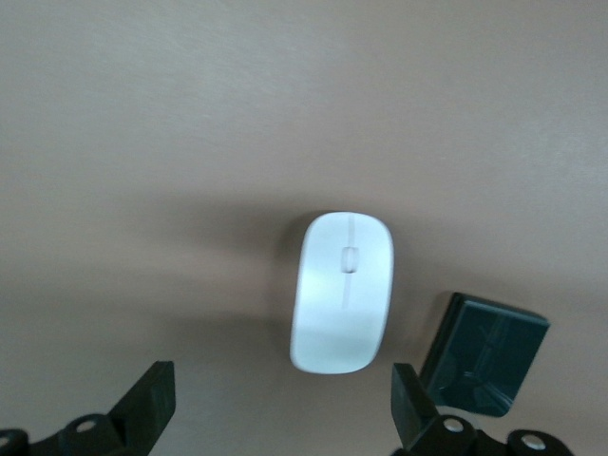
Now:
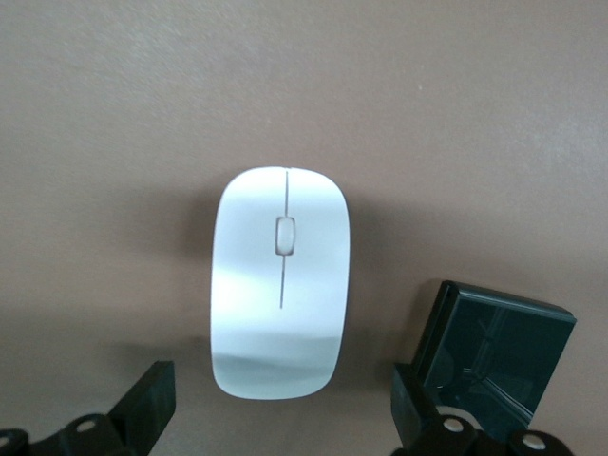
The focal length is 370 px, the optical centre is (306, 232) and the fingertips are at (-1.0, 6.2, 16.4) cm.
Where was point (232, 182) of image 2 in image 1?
[314, 222]
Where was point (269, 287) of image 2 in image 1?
[336, 294]
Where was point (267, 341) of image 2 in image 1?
[333, 330]
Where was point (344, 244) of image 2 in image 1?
[387, 268]
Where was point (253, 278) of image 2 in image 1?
[325, 288]
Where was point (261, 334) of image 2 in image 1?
[329, 326]
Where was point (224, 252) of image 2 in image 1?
[308, 269]
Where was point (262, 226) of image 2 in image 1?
[333, 252]
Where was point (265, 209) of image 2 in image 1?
[336, 241]
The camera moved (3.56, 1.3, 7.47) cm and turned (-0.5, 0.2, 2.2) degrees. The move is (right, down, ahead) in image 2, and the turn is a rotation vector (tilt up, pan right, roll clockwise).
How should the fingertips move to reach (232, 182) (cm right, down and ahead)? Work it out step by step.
Same point in image 1: (314, 222)
Lens distortion: small
Without the rotation = (314, 222) rotated by (0.5, -0.2, -2.2) degrees = (312, 218)
Shift in x = 312 - 232 = 80 px
Pixels from centre = 312 - 306 = 6 px
Depth = (focal length × move right - pixels from centre × move ahead) / shift = (370 × 3.56 - 6 × 7.47) / 80 = (1317.2 - 44.82) / 80 = 1272.38 / 80 = 15.9 cm
Right of the camera = (x - centre x) × depth / focal length = (232 - 306) × 15.9 / 370 = -3.2 cm
Down from the camera = (y - centre y) × depth / focal length = (182 - 232) × 15.9 / 370 = -2.1 cm
From the fingertips = (right, down, depth) - fingertips = (-3.2, -2.1, 15.9) - (-1.0, 6.2, 16.4) = (-2.2, -8.3, -0.5) cm
Would closing now pinch that exact spot? no
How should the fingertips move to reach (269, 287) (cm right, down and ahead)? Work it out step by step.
Same point in image 1: (336, 294)
Lens distortion: small
Without the rotation = (336, 294) rotated by (0.5, -0.2, -2.2) degrees = (337, 289)
Shift in x = 337 - 269 = 68 px
Pixels from centre = 337 - 306 = 31 px
Depth = (focal length × move right - pixels from centre × move ahead) / shift = (370 × 3.56 - 31 × 7.47) / 68 = (1317.2 - 231.57) / 68 = 1085.63 / 68 = 16.0 cm
Right of the camera = (x - centre x) × depth / focal length = (269 - 306) × 16.0 / 370 = -1.6 cm
Down from the camera = (y - centre y) × depth / focal length = (287 - 232) × 16.0 / 370 = 2.4 cm
From the fingertips = (right, down, depth) - fingertips = (-1.6, 2.4, 16.0) - (-1.0, 6.2, 16.4) = (-0.6, -3.8, -0.4) cm
Would closing now pinch that exact spot? no
